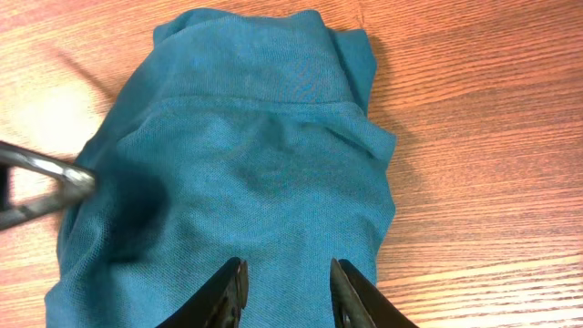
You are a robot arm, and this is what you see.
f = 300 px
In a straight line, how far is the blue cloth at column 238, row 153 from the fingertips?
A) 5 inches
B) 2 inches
A
